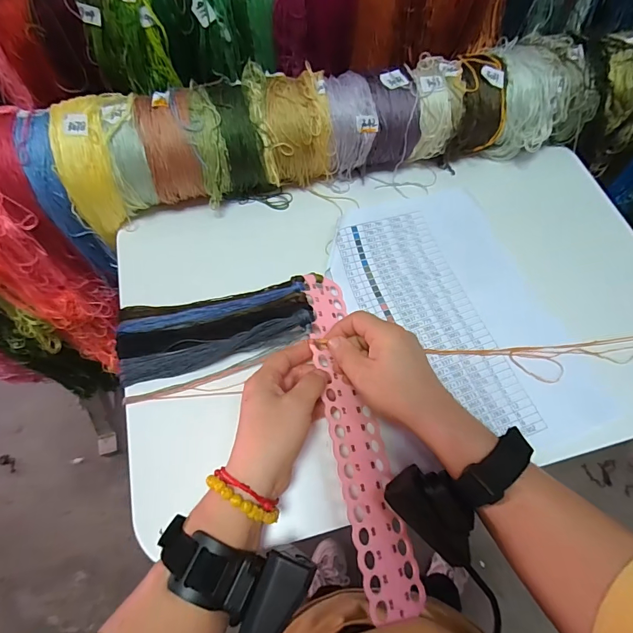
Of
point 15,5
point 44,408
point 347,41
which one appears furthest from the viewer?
point 44,408

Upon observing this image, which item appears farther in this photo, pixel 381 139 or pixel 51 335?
pixel 51 335

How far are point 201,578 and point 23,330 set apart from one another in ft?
1.424

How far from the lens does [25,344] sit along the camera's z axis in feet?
1.993

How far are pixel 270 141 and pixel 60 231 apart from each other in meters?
0.243

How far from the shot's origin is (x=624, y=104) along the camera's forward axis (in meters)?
0.502

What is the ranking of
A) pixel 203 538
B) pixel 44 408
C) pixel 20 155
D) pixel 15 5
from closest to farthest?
1. pixel 203 538
2. pixel 20 155
3. pixel 15 5
4. pixel 44 408

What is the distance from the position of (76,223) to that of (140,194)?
0.075 meters

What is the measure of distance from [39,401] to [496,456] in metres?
1.405

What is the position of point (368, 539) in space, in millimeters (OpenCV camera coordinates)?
(40, 170, 305)

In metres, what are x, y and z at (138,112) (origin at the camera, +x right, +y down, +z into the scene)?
(-0.173, -0.198, 0.390)

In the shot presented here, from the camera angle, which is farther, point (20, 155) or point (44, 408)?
point (44, 408)

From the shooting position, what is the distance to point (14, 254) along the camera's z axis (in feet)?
1.436

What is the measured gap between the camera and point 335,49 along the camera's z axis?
52.5 cm

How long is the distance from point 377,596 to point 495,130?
496 millimetres

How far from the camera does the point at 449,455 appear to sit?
285mm

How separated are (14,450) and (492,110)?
1498 millimetres

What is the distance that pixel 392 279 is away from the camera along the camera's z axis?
0.440m

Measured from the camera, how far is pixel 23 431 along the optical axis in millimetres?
1240

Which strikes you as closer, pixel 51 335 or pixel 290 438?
pixel 290 438

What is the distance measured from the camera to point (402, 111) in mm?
438

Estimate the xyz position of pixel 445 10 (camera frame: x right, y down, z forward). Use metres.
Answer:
(0.168, -0.399, 0.525)

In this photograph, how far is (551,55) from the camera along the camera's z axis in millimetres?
472
